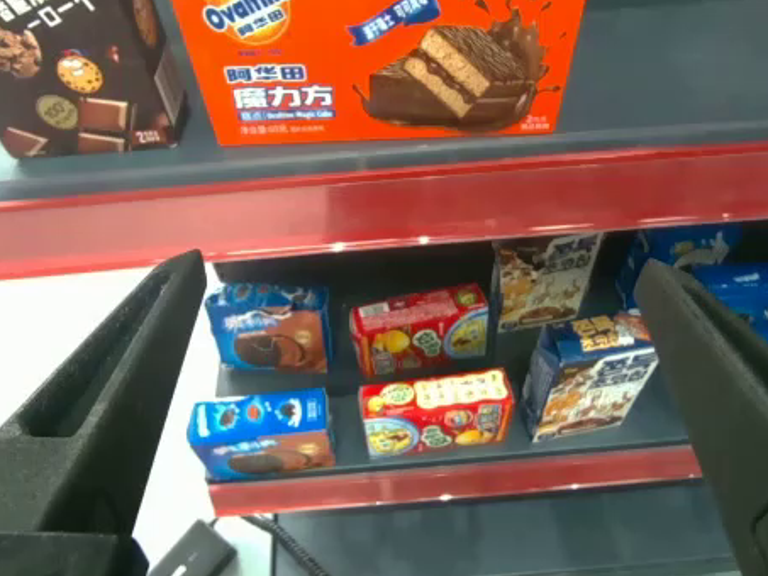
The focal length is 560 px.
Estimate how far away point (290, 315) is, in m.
0.541
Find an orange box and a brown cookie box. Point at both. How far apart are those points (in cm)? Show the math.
Orange box: pixel (329, 68), depth ~ 23.0 cm
Brown cookie box: pixel (58, 60), depth ~ 21.8 cm
Difference in the image plane ~ 10.6 cm
Depth difference = 23.0 - 21.8 = 1.2 cm
Straight-line distance = sqrt(difference in the image plane**2 + depth difference**2) = sqrt(10.6**2 + 1.2**2) = 10.7 cm
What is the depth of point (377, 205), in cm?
25.1
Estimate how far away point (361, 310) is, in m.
0.545
